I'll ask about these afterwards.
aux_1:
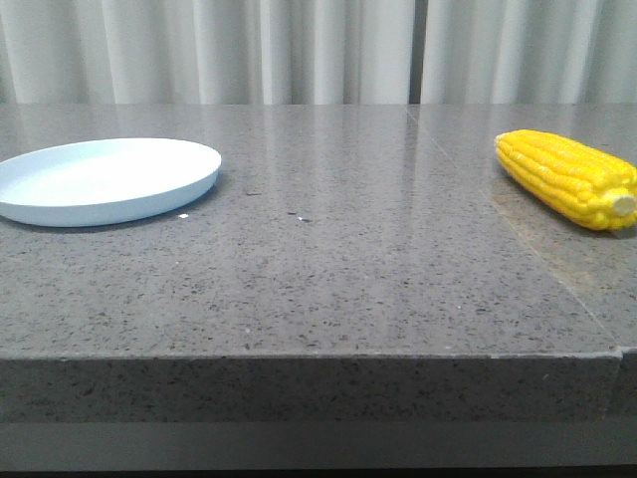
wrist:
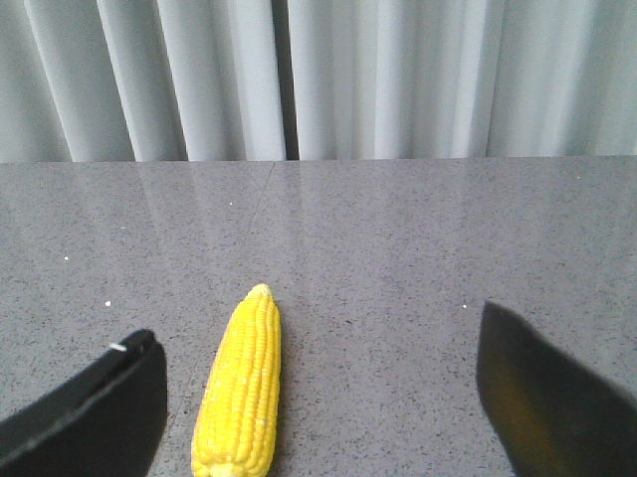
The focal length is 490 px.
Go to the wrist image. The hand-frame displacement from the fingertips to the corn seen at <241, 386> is 53 mm to the left, 139 mm down and 166 mm forward.
